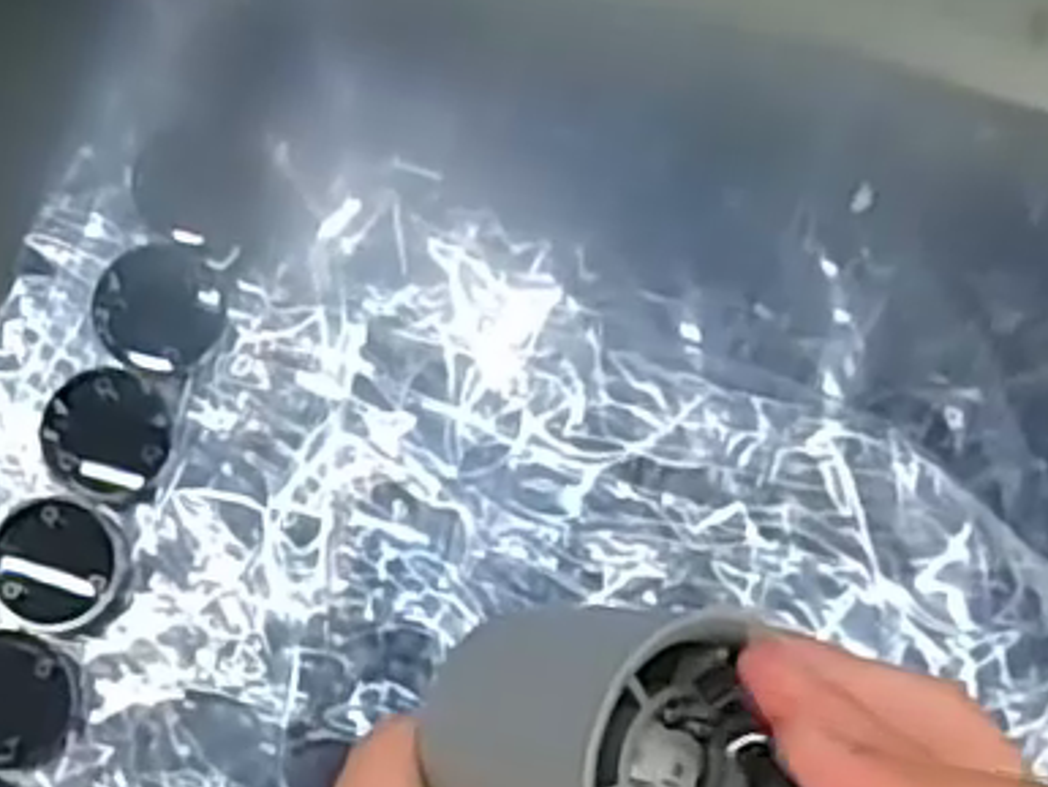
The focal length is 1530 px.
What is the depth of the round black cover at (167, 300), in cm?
35.5
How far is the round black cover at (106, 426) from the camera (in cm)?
35.1
